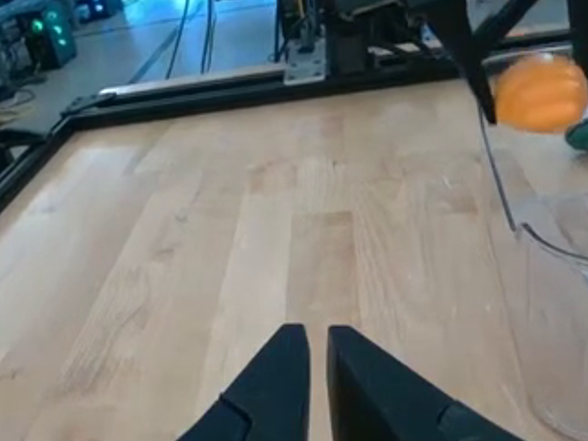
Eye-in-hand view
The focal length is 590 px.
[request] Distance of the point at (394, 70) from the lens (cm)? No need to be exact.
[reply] About 71 cm.
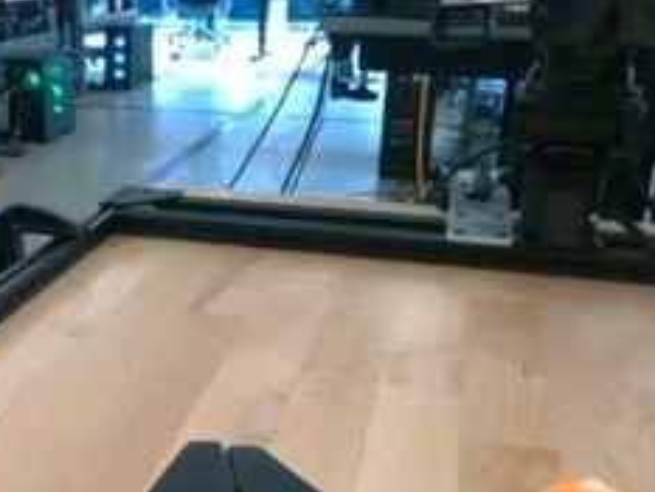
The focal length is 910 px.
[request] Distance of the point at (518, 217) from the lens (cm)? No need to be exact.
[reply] About 79 cm.
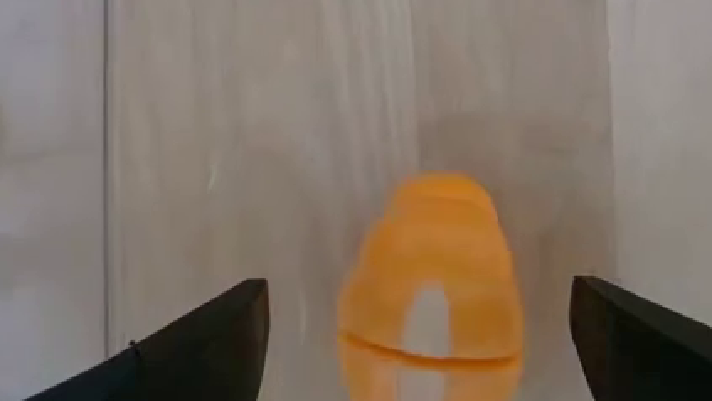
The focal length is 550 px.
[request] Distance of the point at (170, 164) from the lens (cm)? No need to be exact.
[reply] About 15 cm.
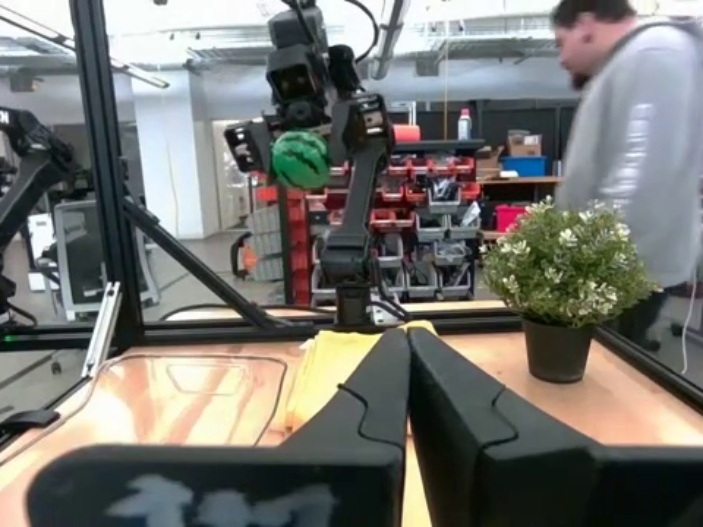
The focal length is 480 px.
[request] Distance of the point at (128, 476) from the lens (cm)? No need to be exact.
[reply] About 4 cm.
